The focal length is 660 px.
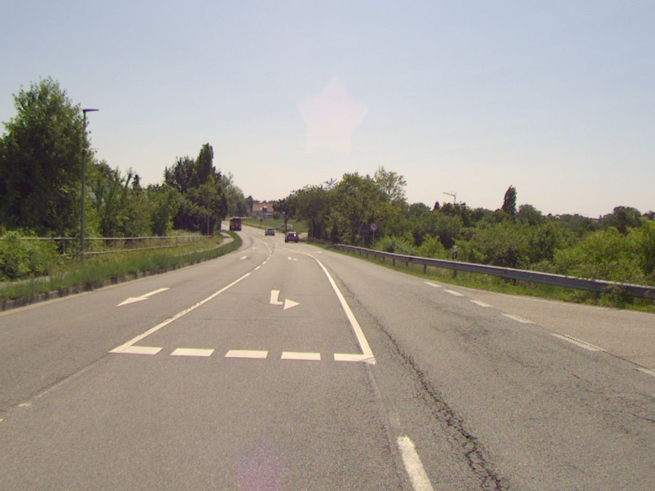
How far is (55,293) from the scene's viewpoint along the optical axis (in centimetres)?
1487

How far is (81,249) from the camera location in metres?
25.1

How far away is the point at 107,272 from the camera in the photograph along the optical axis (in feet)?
61.9

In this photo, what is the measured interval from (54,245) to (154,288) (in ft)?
22.5

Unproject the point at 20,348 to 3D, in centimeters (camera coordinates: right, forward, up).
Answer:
(-389, 800, -126)

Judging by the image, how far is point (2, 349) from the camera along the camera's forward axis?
26.0 ft

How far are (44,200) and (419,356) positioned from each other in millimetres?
19995

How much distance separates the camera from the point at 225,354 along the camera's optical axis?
8143 millimetres

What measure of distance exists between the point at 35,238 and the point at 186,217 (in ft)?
188

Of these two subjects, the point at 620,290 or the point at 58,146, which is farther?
the point at 58,146

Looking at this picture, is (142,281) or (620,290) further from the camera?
(142,281)

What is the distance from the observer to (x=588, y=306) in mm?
16367

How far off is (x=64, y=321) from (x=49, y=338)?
1705mm

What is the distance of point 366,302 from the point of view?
15273 millimetres

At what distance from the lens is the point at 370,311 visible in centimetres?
1357

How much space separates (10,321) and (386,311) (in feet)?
23.3

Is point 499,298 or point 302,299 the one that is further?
point 499,298

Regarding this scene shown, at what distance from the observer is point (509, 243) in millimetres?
53371

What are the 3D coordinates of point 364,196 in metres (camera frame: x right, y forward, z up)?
(4.26, 80.71, 5.66)

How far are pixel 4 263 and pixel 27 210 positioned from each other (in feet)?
20.7

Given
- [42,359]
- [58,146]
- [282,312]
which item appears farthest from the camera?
[58,146]

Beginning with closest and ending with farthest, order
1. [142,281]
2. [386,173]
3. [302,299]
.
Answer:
[302,299]
[142,281]
[386,173]

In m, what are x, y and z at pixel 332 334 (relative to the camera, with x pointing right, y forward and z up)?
(0.04, 10.05, -1.29)
